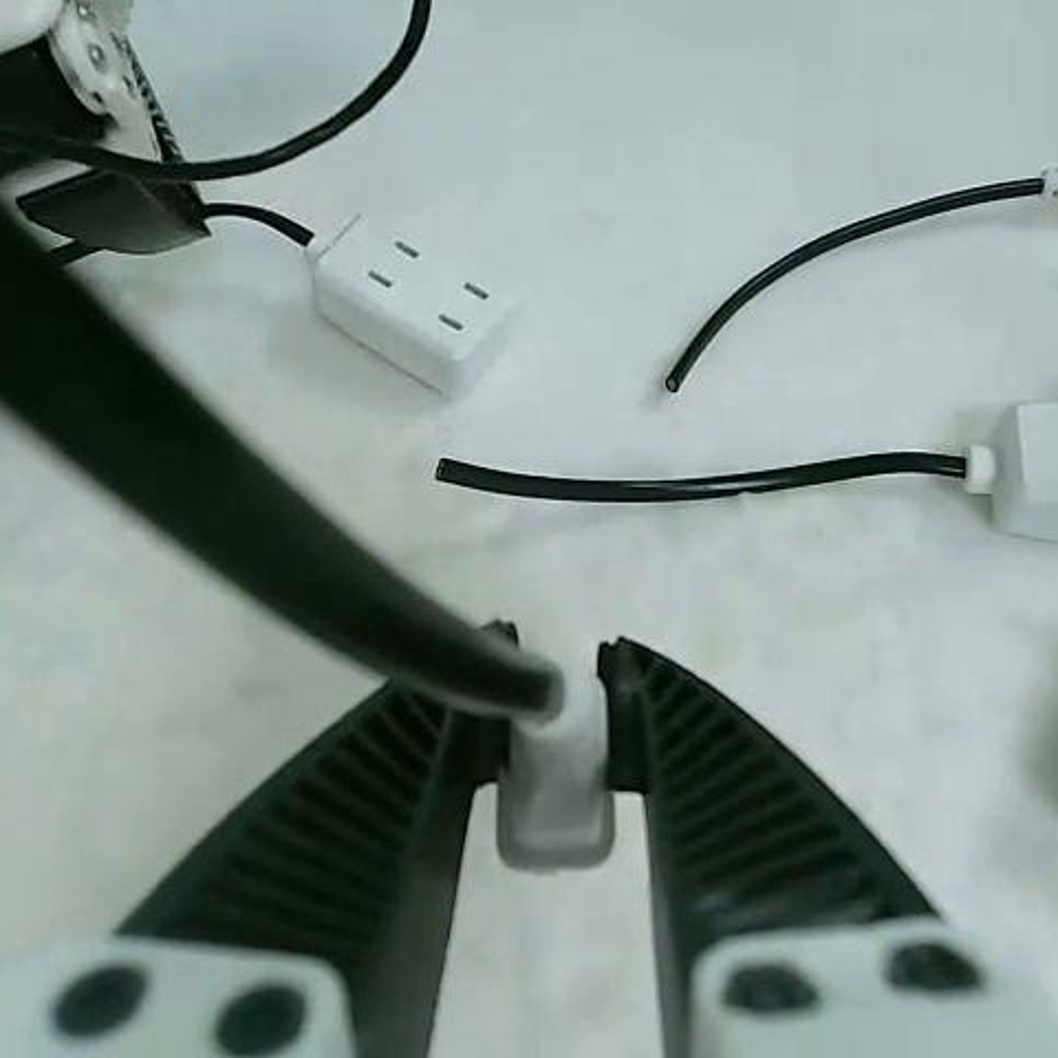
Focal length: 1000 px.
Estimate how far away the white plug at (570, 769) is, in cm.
12.4
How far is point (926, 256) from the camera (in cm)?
27.7
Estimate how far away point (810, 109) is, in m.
0.310
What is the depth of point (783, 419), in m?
0.258
